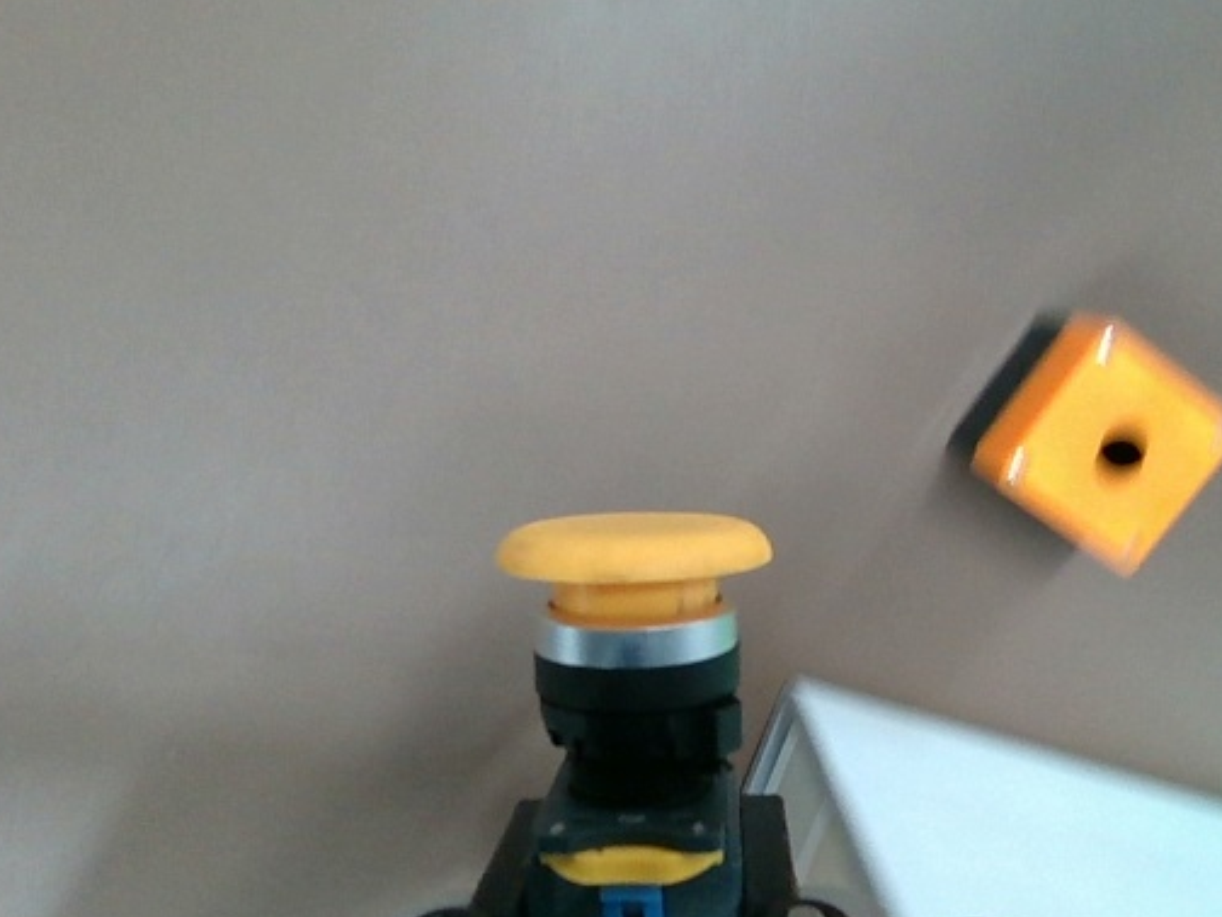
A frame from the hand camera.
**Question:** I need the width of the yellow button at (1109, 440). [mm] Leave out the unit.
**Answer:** 84

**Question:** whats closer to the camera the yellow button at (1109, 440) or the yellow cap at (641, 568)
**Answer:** yellow cap

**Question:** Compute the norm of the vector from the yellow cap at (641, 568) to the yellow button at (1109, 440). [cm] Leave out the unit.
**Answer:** 30.7

